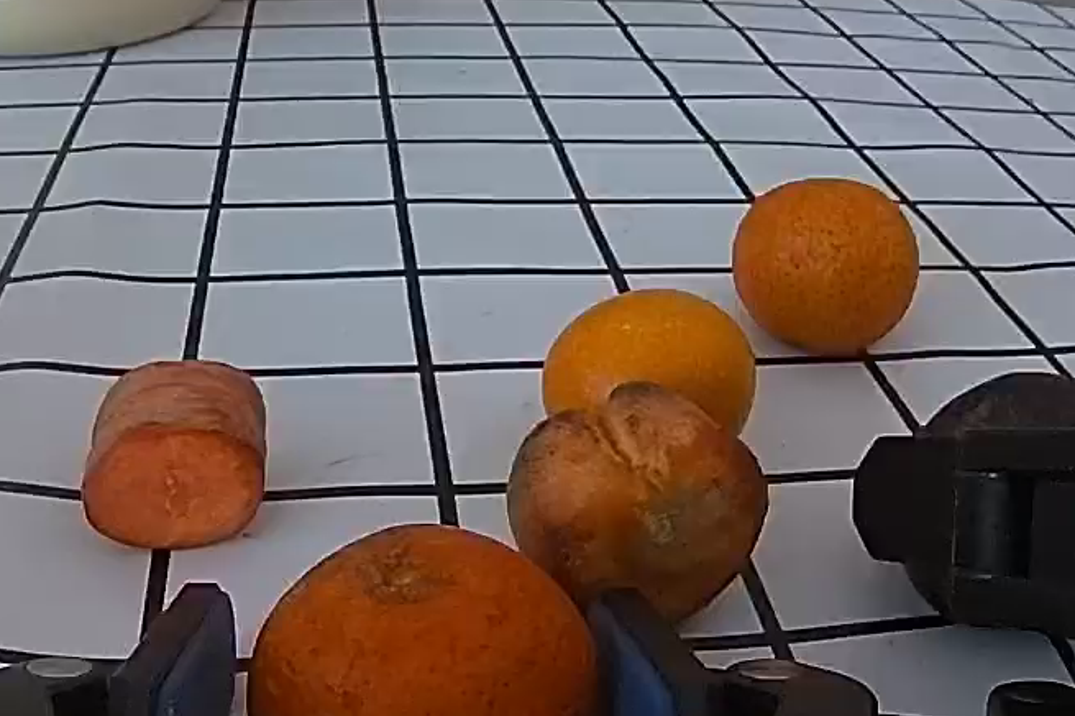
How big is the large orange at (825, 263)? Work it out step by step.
Actual span ≈ 3.6 cm
Endpoints: (825, 179), (825, 355)
Span in pixels = 355 - 179 = 176 px
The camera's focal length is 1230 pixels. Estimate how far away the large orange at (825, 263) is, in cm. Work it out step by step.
Distance from the camera = focal length * actual span / span in pixels = 1230 * 3.6 / 176 = 25.2 cm
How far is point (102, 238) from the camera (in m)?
0.29
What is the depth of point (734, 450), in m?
0.17
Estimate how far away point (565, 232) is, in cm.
29.9
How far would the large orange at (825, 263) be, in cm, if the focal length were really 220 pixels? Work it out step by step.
Distance from the camera = focal length * actual span / span in pixels = 220 * 3.6 / 176 = 4.5 cm
